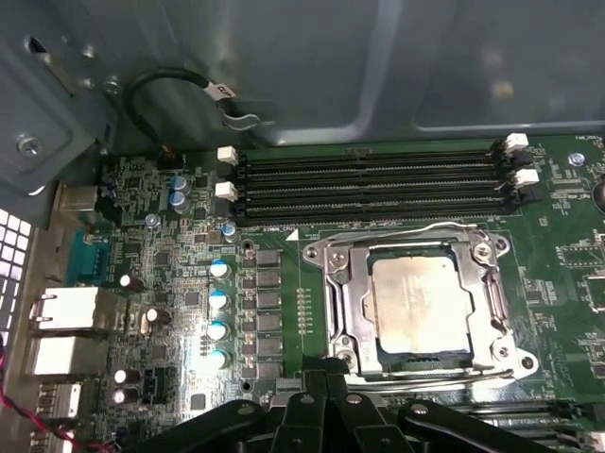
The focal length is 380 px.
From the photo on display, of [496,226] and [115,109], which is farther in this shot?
[496,226]

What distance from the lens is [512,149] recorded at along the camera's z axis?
0.626 ft

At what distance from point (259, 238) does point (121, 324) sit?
7.8cm

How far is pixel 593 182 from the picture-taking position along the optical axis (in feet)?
0.65

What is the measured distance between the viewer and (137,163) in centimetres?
21.0

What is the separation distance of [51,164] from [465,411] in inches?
7.93

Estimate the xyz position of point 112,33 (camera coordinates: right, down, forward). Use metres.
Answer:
(-0.071, -0.075, 0.140)

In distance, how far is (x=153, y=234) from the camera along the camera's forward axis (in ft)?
0.64

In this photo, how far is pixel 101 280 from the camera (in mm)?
184

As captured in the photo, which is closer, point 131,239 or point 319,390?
point 319,390

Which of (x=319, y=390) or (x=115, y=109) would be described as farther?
(x=115, y=109)

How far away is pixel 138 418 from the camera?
165 mm

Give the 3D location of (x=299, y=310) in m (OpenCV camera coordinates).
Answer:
(-0.001, 0.037, 0.180)

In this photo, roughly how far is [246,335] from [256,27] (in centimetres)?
13.2

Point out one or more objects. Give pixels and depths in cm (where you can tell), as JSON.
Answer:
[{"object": "metal-framed socket", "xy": [333, 283], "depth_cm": 17.9}, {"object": "green motherboard", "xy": [170, 274], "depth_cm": 18.7}, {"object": "cpu", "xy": [421, 302], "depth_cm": 17.2}, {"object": "black cable", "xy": [174, 73]}]

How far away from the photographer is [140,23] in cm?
13.7

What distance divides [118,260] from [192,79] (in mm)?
97

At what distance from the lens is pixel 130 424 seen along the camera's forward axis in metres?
0.16
